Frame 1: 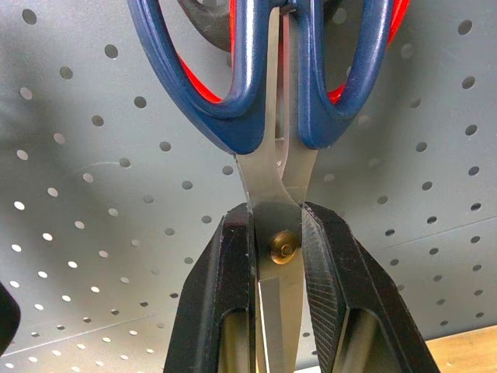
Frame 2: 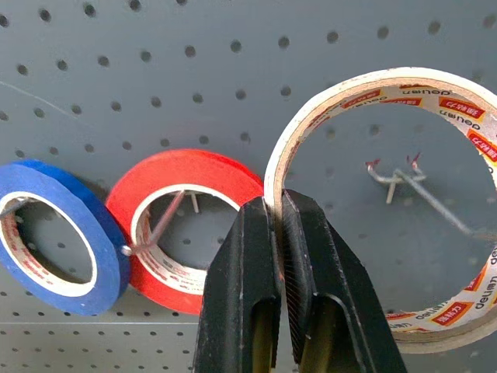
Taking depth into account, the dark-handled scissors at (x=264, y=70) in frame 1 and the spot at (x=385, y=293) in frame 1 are 0.058 m apart.
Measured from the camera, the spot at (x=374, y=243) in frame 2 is 0.197 m away.
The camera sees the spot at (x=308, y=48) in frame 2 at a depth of 0.153 m.
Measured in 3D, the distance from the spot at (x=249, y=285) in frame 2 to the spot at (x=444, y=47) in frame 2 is 0.158 m.
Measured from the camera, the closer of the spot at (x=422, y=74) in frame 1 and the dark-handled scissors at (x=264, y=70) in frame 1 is the dark-handled scissors at (x=264, y=70) in frame 1.
